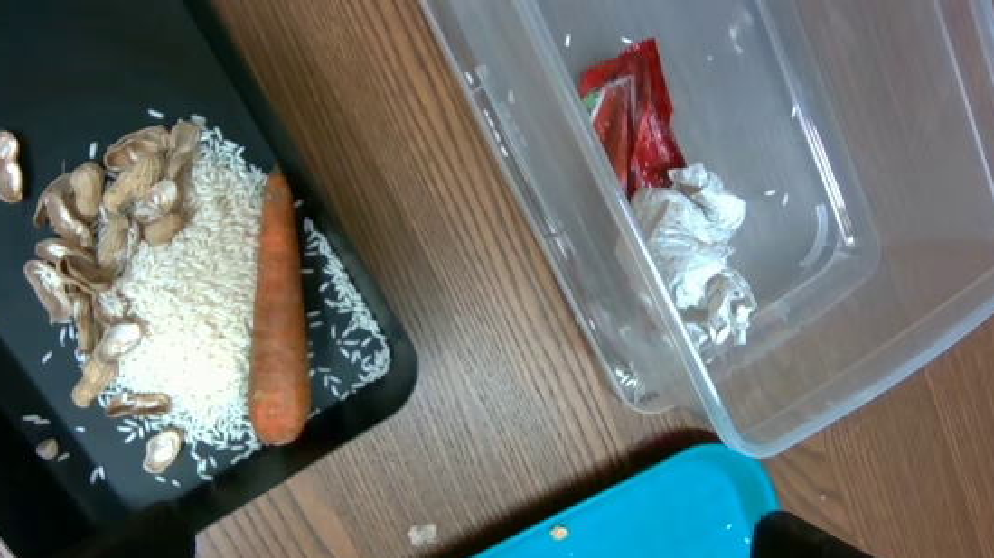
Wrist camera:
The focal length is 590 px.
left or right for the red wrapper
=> right
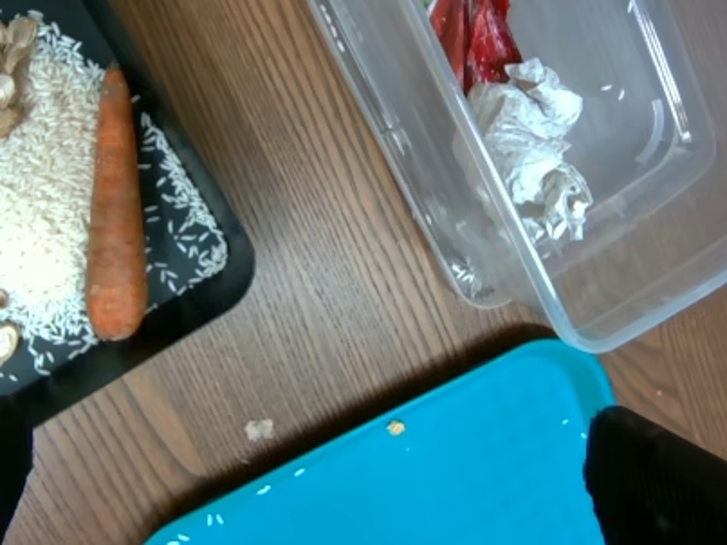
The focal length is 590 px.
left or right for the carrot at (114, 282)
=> left
